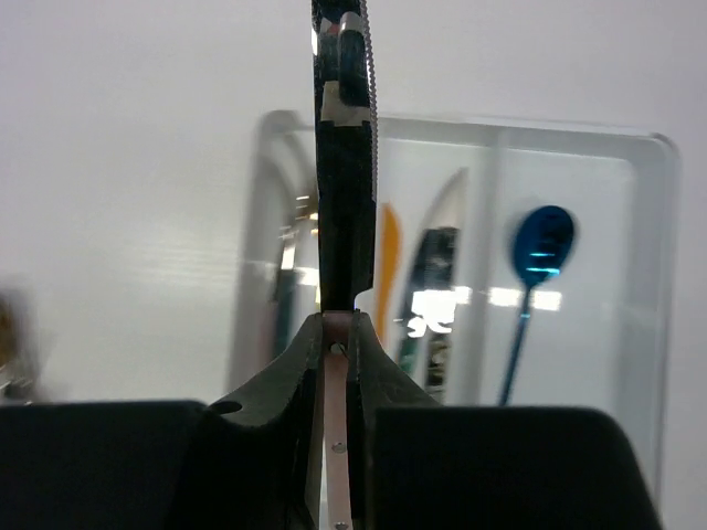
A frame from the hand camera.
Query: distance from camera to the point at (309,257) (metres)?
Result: 0.308 metres
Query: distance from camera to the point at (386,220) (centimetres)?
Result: 30.7 centimetres
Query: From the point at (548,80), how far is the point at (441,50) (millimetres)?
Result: 80 millimetres
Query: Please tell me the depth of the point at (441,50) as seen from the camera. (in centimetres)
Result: 31.4 centimetres
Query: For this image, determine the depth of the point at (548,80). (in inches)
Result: 12.2 inches
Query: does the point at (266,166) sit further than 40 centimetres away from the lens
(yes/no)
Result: no
